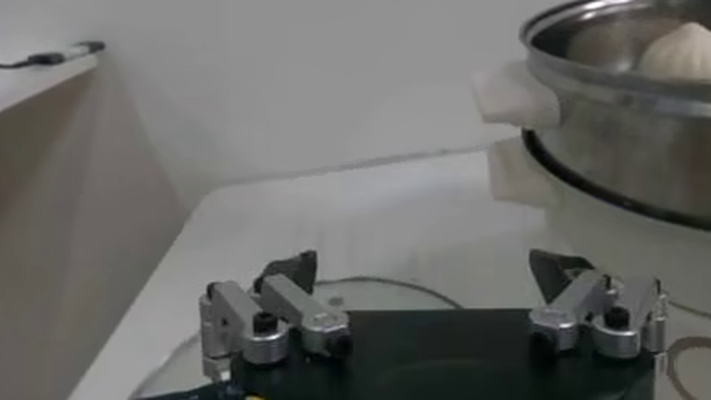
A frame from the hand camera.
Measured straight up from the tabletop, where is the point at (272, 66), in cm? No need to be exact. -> Roughly 15 centimeters
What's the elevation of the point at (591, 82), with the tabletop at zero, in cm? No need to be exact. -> Roughly 22 centimeters
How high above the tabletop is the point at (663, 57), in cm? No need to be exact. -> Roughly 18 centimeters
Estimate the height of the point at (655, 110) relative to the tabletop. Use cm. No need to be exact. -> Roughly 21 centimeters
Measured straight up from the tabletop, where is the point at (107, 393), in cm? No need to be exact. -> Roughly 0 centimeters
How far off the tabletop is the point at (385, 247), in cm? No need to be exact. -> Roughly 0 centimeters
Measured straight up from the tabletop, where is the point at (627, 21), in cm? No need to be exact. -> Roughly 20 centimeters
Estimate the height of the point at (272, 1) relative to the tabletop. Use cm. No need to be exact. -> Roughly 23 centimeters
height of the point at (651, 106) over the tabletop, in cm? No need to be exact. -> Roughly 21 centimeters
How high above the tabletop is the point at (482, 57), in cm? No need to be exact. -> Roughly 12 centimeters
